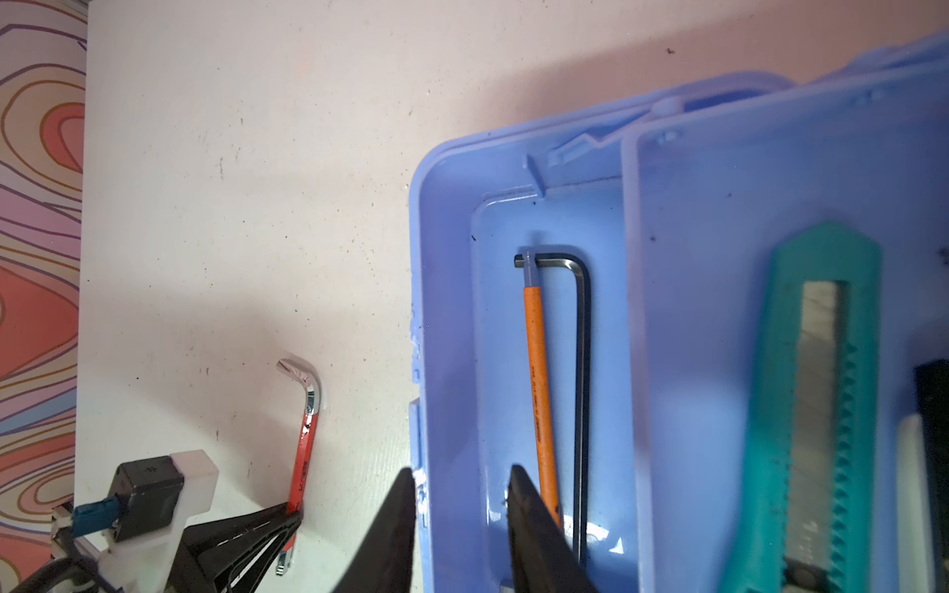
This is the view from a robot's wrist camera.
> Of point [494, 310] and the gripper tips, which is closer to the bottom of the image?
The gripper tips are closer to the bottom edge than point [494, 310].
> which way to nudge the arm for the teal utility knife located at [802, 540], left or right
right
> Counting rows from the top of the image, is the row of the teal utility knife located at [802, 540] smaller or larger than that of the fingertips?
The row number is larger for the teal utility knife located at [802, 540].
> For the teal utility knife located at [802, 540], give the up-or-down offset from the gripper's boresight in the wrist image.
Just 19 millimeters down.
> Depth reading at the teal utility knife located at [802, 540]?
About 100 millimeters from the camera.
